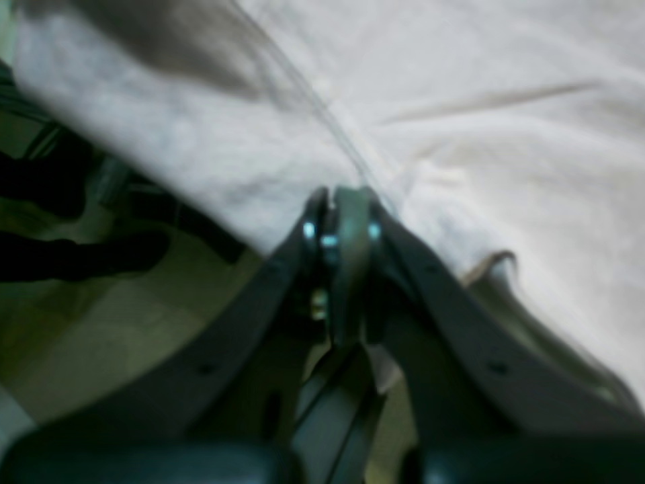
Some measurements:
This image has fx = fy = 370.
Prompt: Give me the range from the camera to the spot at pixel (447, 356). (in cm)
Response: Around 6.2 cm

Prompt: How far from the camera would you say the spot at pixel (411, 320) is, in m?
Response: Around 0.079 m

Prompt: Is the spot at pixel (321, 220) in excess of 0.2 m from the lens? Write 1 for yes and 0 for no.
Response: 0

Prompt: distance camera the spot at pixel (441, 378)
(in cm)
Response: Around 6.7 cm

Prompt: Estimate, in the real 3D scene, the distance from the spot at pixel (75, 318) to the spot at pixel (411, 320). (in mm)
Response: Around 1241 mm

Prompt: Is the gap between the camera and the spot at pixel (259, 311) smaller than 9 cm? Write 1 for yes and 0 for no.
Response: 1

